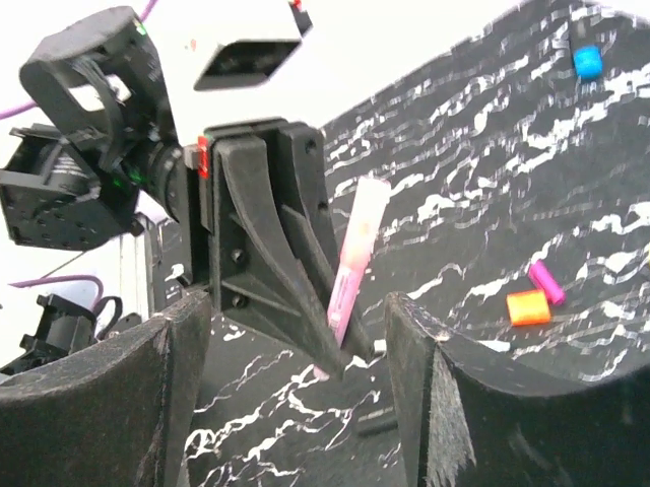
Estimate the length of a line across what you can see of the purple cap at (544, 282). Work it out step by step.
True size ≈ 4.3 cm
Edges: (532, 263), (560, 305)
Apparent size = √((560 - 532)² + (305 - 263)²) = 50 px
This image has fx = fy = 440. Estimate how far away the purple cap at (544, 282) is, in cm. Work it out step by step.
Depth = focal length · true size / apparent size = 440 · 4.3 / 50 = 37.8 cm
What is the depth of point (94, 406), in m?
0.071
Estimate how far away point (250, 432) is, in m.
0.430
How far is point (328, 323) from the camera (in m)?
0.211
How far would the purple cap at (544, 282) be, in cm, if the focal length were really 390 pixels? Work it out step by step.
Depth = focal length · true size / apparent size = 390 · 4.3 / 50 = 33.5 cm
